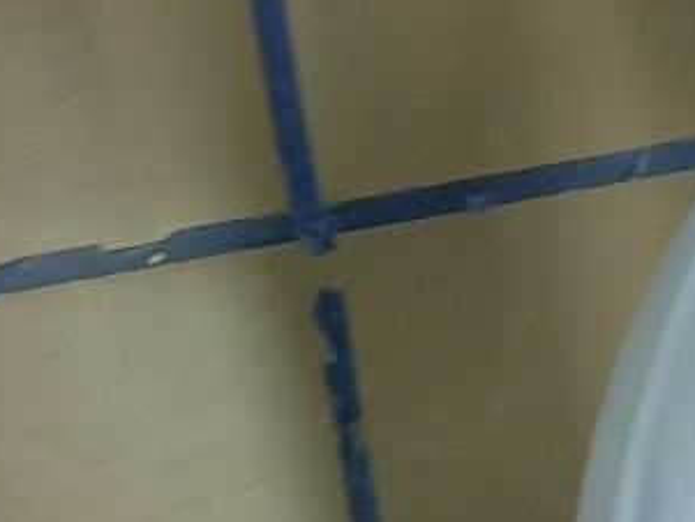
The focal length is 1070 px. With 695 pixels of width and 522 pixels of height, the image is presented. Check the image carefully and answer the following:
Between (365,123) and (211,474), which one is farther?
(211,474)

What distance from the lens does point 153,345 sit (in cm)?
32.0

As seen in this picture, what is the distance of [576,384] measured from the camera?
0.329 meters

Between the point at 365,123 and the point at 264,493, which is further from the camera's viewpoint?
the point at 264,493

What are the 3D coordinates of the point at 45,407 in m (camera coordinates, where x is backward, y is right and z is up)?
(-0.324, -0.086, -0.042)

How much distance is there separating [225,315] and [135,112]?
63 mm

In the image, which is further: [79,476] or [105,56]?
[79,476]

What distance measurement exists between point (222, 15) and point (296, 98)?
3.0 centimetres

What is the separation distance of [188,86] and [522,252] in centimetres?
10.8

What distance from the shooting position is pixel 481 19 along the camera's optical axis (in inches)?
11.84

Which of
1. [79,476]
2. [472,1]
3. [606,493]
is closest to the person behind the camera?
[606,493]

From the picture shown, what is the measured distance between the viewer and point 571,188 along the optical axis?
1.028 ft

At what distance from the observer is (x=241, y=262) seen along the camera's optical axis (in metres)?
0.315

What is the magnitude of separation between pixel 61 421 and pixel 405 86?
0.456ft

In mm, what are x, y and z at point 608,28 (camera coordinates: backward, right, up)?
(-302, 75, 68)

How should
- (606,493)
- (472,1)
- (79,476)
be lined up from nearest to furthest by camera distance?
(606,493), (472,1), (79,476)

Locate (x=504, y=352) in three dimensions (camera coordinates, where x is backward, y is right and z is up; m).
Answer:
(-0.326, 0.048, -0.028)

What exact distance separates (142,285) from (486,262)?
9.9cm

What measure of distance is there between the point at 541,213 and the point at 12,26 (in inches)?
6.09

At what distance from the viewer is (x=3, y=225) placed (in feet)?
1.019

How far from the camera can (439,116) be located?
0.307m

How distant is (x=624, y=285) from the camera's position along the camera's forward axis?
322mm

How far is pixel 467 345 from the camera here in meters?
0.324
